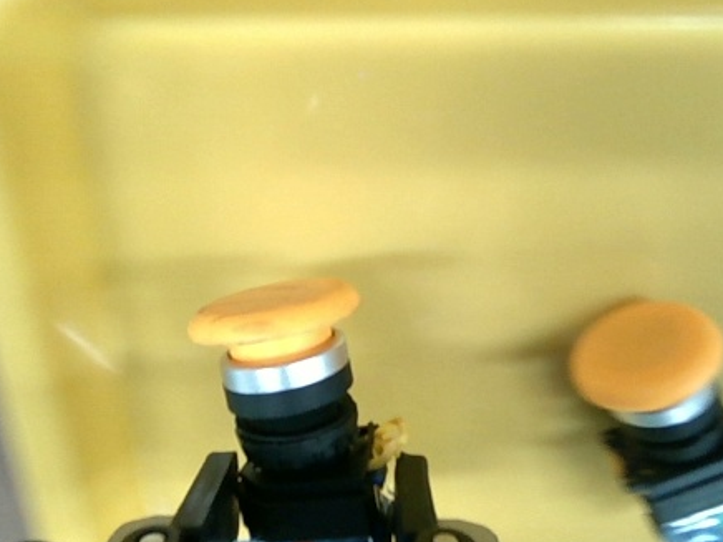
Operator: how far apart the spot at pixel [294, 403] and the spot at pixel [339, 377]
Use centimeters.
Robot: 1.2 cm
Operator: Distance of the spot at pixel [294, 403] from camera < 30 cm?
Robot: yes
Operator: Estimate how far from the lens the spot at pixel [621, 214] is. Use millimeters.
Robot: 178 mm
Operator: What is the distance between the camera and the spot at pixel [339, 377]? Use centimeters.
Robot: 14.7 cm
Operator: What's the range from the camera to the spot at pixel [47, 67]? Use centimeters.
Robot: 15.9 cm
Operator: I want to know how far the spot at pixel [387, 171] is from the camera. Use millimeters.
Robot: 175 mm
